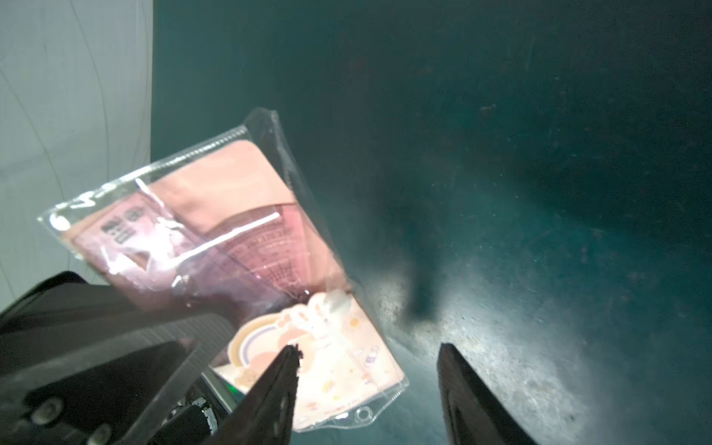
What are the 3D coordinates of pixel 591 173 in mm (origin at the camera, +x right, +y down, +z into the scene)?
(124, -24, 131)

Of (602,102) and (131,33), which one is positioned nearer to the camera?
(602,102)

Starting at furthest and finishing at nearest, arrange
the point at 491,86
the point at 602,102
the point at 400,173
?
the point at 400,173, the point at 491,86, the point at 602,102

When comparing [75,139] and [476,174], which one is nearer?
[476,174]

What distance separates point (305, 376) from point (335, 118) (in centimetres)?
18.2

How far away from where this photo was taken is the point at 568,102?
0.439 feet

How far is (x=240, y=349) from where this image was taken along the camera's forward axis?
115 mm

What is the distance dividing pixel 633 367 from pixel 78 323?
24.2 centimetres

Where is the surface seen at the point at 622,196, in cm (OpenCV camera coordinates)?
(13.5, -1.2, 12.6)

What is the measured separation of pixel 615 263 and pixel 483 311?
0.072 meters

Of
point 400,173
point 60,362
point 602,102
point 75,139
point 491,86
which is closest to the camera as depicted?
point 60,362

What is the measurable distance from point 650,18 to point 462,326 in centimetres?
18.0

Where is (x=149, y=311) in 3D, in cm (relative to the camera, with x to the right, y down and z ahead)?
(-7.8, 3.1, 9.7)

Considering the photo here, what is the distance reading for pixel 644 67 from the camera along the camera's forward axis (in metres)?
0.117

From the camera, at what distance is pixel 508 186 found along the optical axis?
15.3cm

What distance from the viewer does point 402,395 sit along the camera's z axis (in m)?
0.209

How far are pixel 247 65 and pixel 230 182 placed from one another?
0.831 feet

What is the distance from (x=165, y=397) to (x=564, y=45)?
243 millimetres

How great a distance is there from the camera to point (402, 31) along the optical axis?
0.594ft

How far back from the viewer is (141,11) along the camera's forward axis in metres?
0.380

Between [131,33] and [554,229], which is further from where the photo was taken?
[131,33]

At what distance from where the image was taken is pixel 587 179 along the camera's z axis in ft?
0.435

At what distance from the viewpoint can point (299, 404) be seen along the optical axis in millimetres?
142
